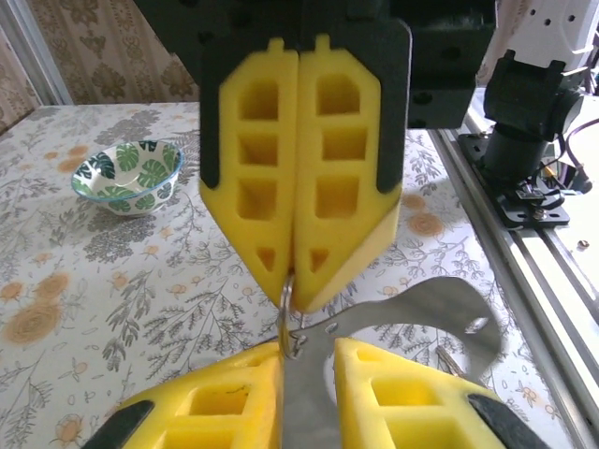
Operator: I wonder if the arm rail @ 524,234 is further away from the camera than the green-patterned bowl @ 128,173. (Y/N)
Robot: N.
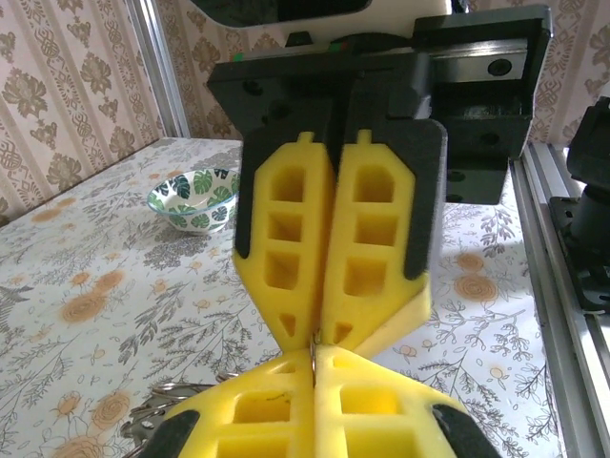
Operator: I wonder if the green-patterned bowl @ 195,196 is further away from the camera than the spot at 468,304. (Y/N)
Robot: Y.
